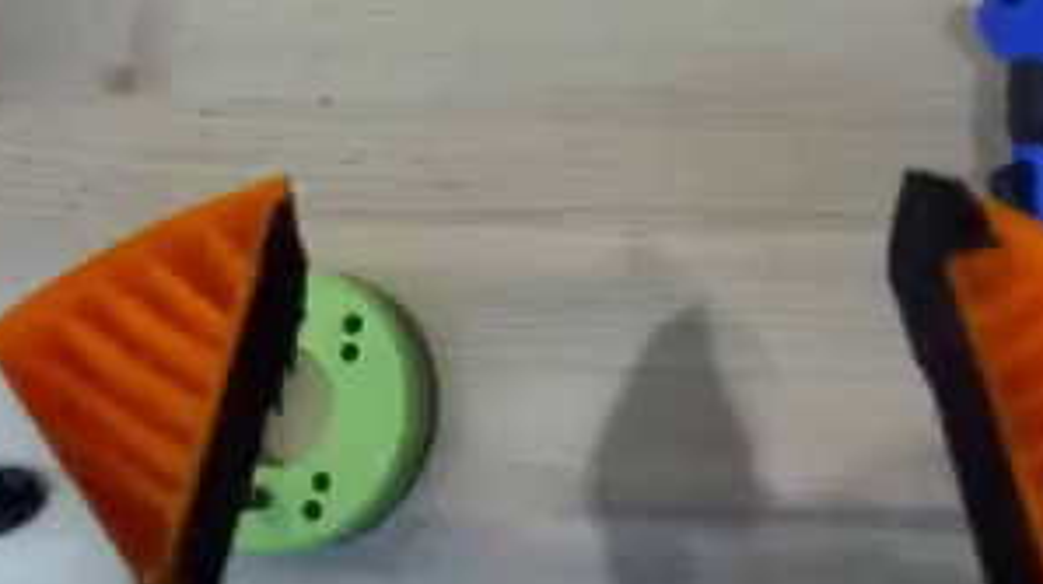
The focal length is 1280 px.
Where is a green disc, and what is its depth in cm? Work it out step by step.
Pixel: (341, 463)
Edges: (315, 546), (387, 297)
Size in pixels = √((387 − 315)² + (546 − 297)²) = 259 px
True size ≈ 7.8 cm
Depth = focal length × true size ÷ size in pixels = 1280 × 7.8 ÷ 259 = 38.5 cm
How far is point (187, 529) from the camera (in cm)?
12.4
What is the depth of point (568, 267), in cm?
41.0
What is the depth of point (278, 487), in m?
0.392
